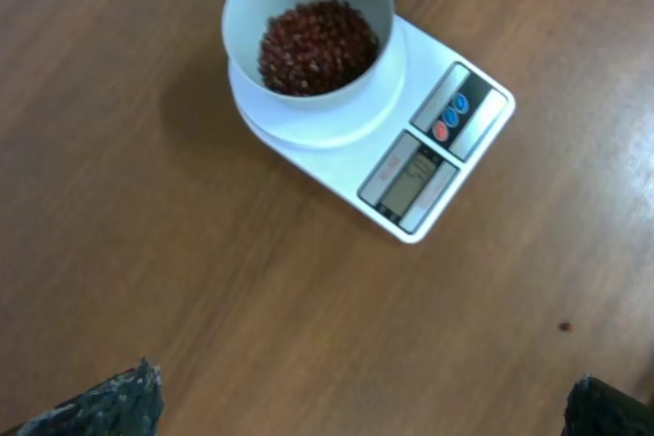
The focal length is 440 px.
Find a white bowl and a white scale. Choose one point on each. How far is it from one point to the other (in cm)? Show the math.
White bowl: at (233, 27), depth: about 31.2 cm
White scale: at (389, 147), depth: about 35.1 cm
Gap across the image: about 13.8 cm
Depth gap = 35.1 - 31.2 = 3.9 cm
Straight-line distance = sqrt(gap across the image^2 + depth gap^2) = sqrt(13.8^2 + 3.9^2) = 14.3 cm
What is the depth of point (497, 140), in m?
0.37
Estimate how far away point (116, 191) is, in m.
0.38
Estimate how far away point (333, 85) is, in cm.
33.1
